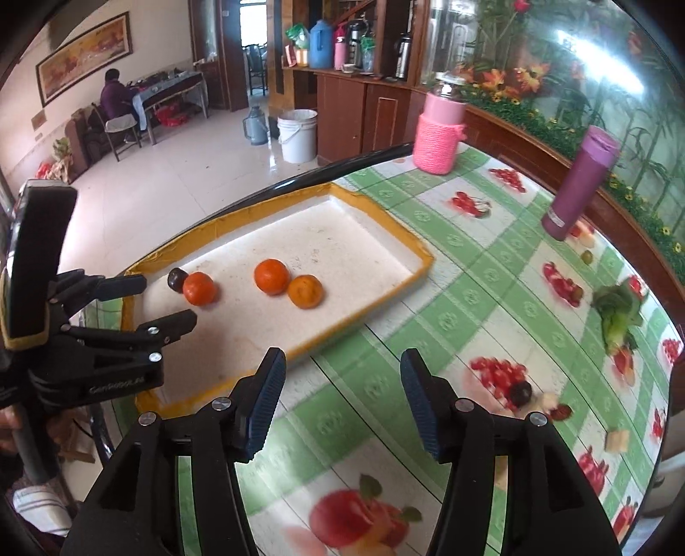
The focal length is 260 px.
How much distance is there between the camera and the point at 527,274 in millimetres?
296

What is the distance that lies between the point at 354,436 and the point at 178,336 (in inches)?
6.08

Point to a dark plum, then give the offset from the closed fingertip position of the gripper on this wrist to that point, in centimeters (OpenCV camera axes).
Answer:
(176, 278), offset (-17.8, -4.4, 11.6)

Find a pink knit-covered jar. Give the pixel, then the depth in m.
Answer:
(441, 137), 0.358 m

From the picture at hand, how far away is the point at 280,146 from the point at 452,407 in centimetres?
240.7

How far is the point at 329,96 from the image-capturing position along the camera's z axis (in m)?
1.296

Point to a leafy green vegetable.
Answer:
(618, 316)

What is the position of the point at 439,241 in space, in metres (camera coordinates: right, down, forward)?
(0.129, -0.056, 0.320)

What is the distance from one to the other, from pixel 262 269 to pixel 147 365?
0.505 feet

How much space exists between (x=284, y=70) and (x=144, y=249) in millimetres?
1648

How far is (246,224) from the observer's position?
304mm

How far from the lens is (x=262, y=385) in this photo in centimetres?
8.9

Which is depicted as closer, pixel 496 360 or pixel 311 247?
pixel 496 360

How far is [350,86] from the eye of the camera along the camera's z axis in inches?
44.97

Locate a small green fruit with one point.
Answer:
(587, 256)

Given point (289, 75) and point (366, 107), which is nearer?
point (366, 107)

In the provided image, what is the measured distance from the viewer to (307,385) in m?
0.212

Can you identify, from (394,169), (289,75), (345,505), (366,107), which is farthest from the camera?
(289,75)

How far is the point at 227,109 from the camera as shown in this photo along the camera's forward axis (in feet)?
9.404

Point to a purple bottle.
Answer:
(577,183)

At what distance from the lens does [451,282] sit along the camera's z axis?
28.3cm

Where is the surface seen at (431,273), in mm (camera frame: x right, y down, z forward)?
(105, -14, 289)
